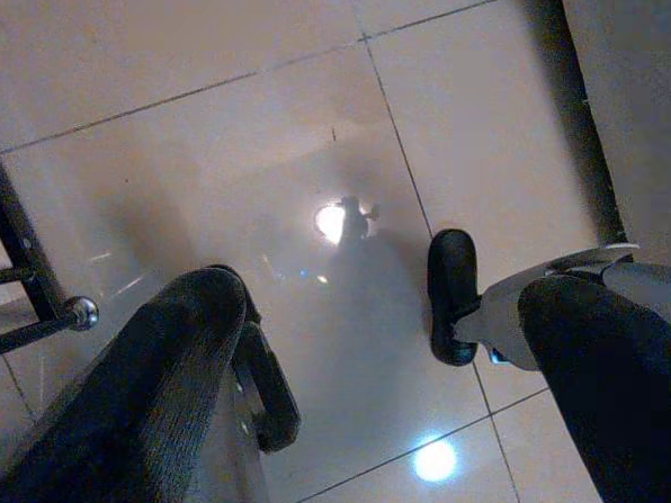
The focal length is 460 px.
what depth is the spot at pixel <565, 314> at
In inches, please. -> 3.3 inches
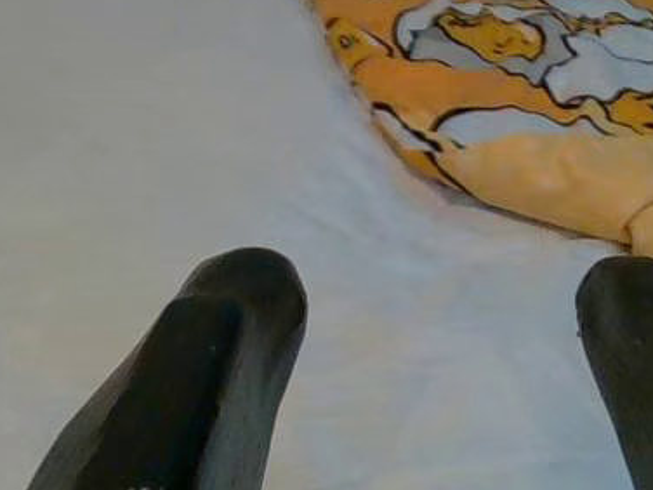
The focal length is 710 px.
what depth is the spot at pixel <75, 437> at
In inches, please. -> 2.7 inches
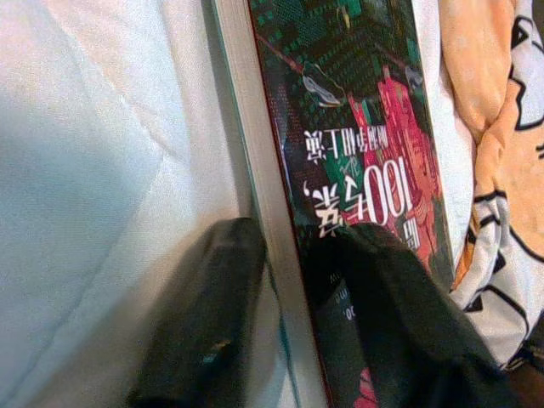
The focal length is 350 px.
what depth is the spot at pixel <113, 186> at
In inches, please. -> 2.9 inches
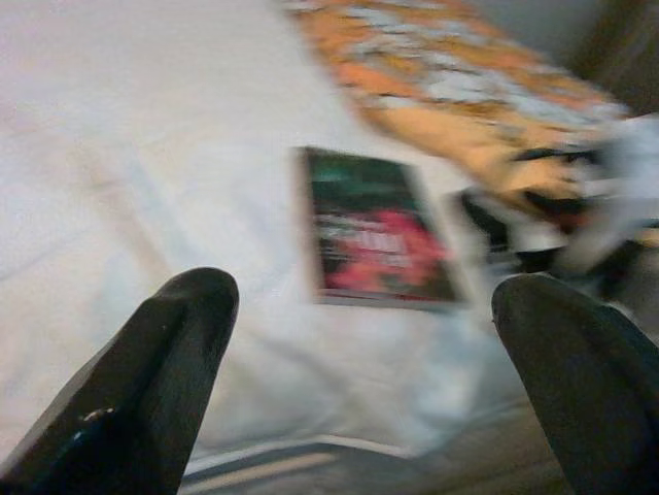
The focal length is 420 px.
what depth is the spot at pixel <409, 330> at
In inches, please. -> 13.6 inches
